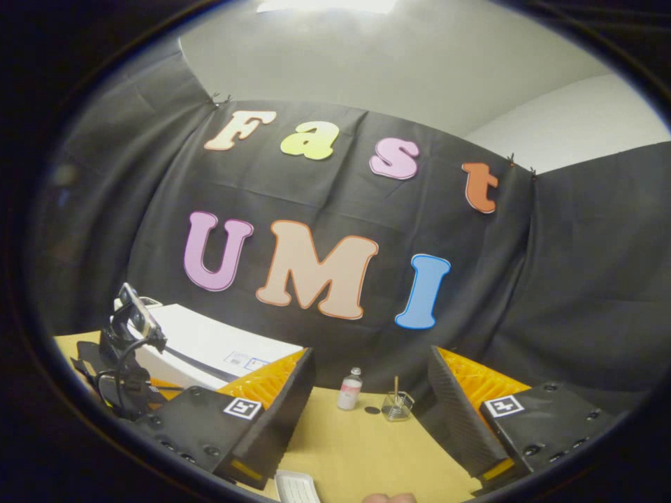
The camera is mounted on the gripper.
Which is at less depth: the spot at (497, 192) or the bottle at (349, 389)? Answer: the bottle at (349, 389)
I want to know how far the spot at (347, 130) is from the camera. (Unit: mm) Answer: about 887 millimeters
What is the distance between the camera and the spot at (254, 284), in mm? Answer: about 772 millimeters
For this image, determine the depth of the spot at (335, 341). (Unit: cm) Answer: about 74 centimeters
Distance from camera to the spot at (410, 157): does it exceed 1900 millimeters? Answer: nope
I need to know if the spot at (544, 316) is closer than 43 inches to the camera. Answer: yep
